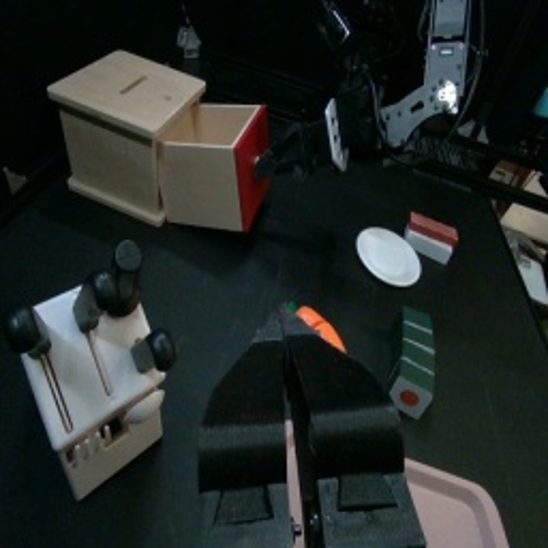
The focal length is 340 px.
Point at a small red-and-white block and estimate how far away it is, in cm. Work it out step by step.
Location: (433, 234)
Edges: (404, 227), (451, 247)
Size in the image = √((451 - 404)² + (247 - 227)²) = 51 px
True size ≈ 6.9 cm
Distance = focal length × true size / size in the image = 340 × 6.9 / 51 = 46.0 cm
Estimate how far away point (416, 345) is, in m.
0.34
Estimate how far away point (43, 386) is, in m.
0.18
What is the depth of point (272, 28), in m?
0.75
